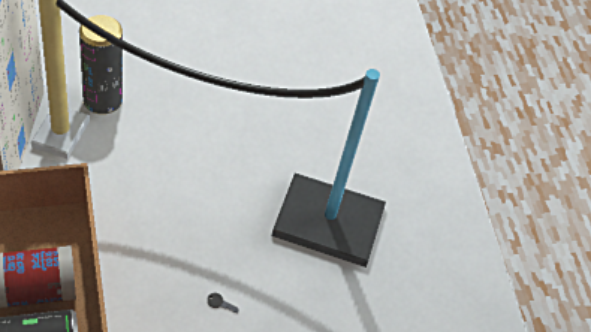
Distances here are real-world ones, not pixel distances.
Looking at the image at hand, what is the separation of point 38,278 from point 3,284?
3.7 cm

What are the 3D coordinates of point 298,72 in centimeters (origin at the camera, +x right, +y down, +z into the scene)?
(0.3, -12.8, 129.9)

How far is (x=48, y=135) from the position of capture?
45.42 inches

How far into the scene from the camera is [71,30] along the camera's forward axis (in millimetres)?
1291

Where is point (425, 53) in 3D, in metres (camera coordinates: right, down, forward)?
(0.179, -0.158, 1.354)

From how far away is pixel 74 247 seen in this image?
3.522ft

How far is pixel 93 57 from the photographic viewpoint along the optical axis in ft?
3.670

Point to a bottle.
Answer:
(21, 278)

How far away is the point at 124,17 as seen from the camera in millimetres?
1321

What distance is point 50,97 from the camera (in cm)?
110.6

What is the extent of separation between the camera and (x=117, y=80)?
45.89 inches

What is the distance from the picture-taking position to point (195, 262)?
1090 mm
